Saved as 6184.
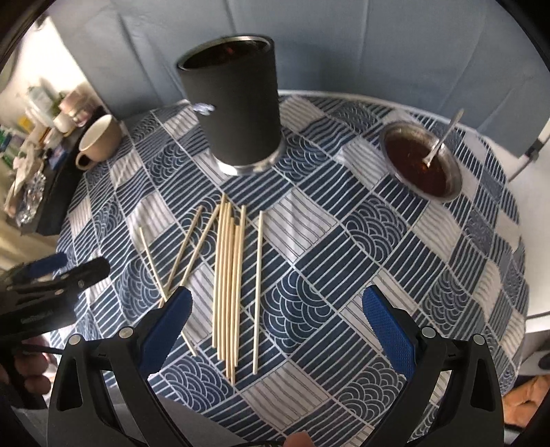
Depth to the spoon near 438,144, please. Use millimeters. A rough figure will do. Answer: 241 mm
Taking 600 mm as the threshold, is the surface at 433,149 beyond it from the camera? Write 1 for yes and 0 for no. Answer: 0
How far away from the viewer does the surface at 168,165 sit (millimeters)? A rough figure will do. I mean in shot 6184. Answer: 307 mm
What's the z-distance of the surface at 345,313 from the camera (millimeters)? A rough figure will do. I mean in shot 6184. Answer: 212 mm
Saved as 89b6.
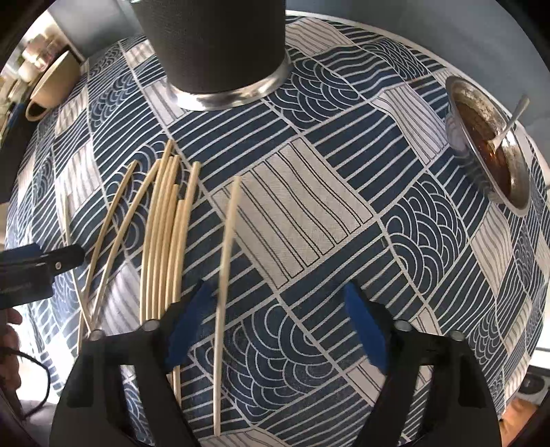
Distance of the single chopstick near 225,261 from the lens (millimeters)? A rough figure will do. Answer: 122 mm
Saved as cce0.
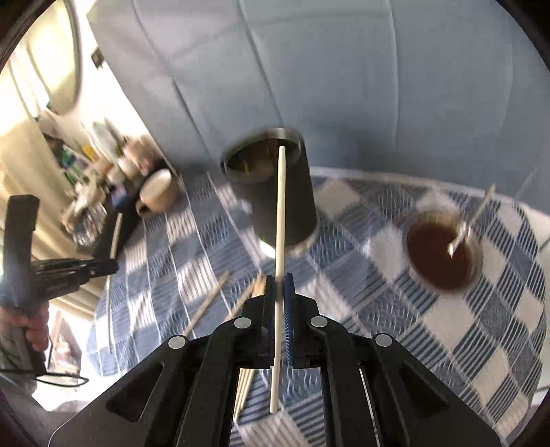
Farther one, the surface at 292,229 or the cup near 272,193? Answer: the surface at 292,229
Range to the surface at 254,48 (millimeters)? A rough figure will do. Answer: 236 mm
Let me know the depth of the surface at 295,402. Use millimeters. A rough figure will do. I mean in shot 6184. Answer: 178 mm
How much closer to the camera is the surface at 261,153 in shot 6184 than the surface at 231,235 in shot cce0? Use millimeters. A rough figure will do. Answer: 127 mm
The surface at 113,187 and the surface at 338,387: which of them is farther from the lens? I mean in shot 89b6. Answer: the surface at 113,187
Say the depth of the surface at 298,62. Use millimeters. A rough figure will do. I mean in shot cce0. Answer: 241 mm
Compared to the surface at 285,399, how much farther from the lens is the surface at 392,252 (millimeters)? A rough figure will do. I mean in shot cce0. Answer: 82 mm
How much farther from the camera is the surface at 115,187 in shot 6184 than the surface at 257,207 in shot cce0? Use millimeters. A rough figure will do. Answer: 48 mm
